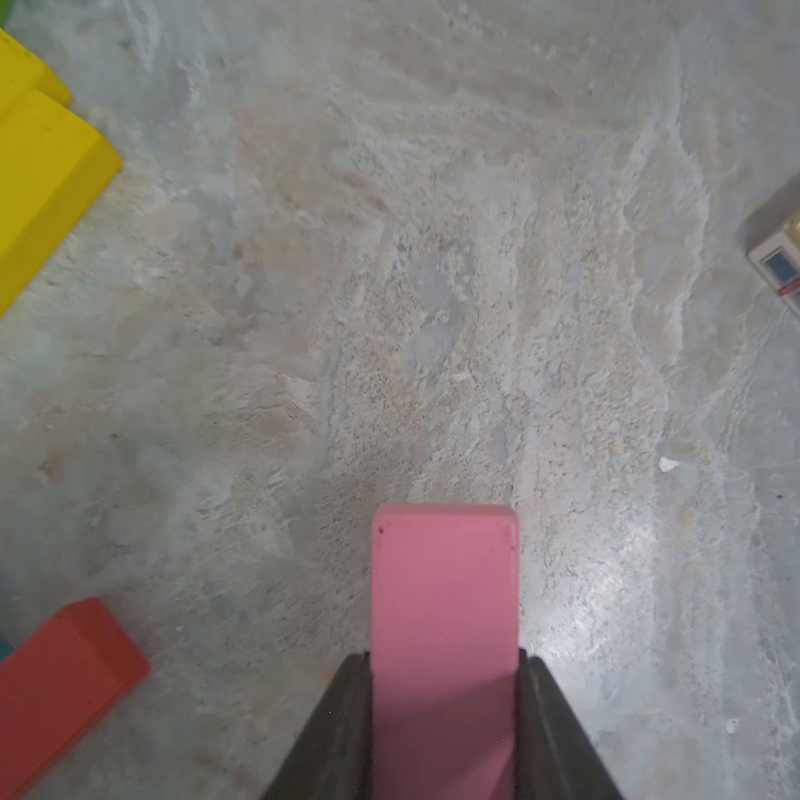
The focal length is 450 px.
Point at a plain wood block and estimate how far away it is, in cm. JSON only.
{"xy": [433, 759], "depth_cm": 7.6}
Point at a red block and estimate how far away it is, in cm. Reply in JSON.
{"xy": [15, 723], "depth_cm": 12.0}
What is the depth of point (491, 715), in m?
0.08
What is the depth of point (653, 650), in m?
0.14
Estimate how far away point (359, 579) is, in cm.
14.2
